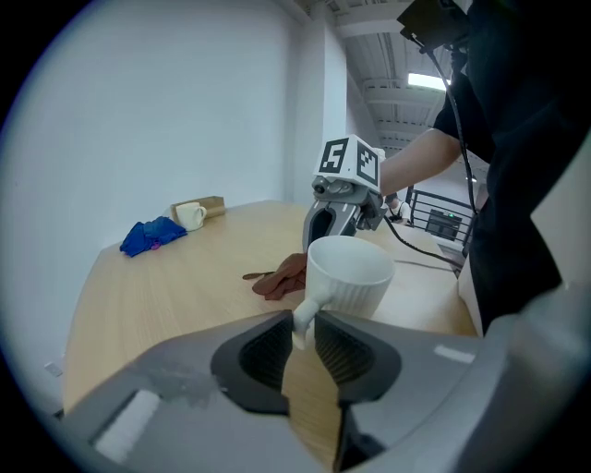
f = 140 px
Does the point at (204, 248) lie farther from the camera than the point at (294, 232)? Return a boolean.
False

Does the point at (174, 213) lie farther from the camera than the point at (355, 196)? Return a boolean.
True

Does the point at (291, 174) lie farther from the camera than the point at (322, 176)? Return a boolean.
True

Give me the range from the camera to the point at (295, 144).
957 mm

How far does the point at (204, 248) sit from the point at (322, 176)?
331 mm

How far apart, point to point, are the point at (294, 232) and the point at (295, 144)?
884 mm

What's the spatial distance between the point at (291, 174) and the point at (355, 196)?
1016 mm

